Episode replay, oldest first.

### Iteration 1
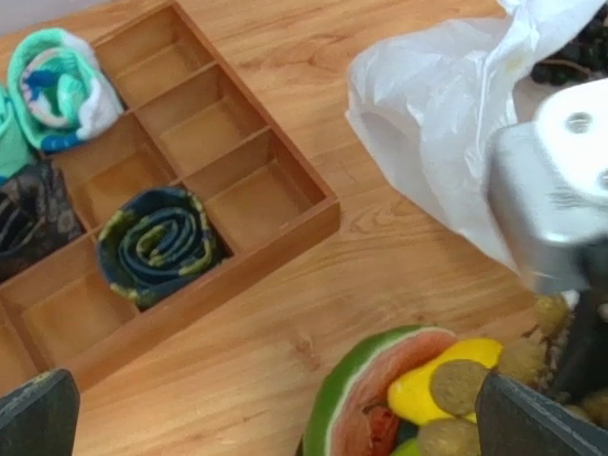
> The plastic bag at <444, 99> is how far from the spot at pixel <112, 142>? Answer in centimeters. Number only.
30.4
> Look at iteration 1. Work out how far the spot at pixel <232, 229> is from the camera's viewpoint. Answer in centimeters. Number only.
59.6
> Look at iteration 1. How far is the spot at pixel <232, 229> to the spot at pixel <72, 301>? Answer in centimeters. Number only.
14.4

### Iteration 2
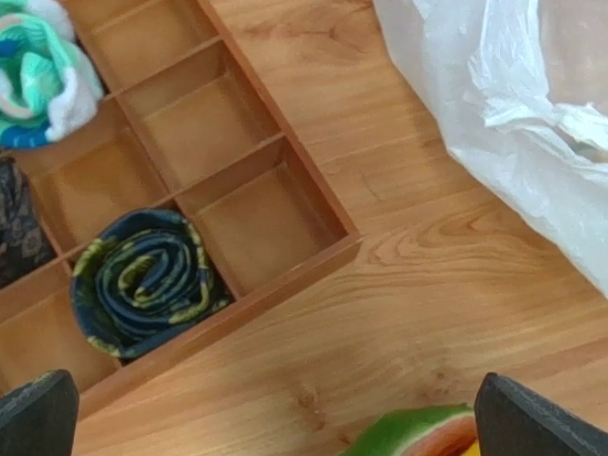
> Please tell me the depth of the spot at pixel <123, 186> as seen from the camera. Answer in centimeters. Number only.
51.6
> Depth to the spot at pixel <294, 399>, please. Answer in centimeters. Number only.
47.6
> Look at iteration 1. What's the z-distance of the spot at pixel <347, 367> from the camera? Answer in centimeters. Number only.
46.5
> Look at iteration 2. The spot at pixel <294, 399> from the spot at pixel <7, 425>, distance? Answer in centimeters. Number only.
38.1
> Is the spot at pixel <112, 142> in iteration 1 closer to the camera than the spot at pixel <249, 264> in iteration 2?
No
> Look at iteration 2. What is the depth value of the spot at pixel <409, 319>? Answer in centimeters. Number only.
49.5
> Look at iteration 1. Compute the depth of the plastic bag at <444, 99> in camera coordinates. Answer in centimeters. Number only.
44.3
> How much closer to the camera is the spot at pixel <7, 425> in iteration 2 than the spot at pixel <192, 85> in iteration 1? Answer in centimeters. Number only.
52.0
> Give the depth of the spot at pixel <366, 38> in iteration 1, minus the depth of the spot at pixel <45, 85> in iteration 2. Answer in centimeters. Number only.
23.7
